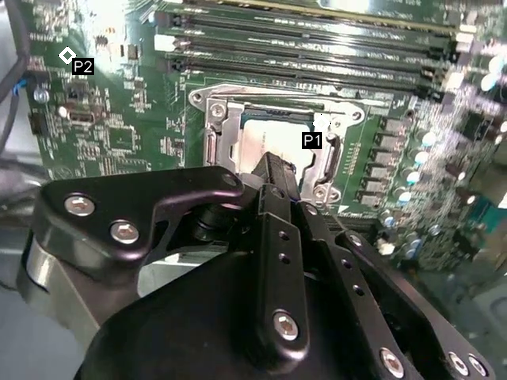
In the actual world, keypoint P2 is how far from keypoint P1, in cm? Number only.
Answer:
14.4
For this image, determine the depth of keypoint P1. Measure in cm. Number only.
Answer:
18.1
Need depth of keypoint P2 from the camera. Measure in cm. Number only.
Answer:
16.8
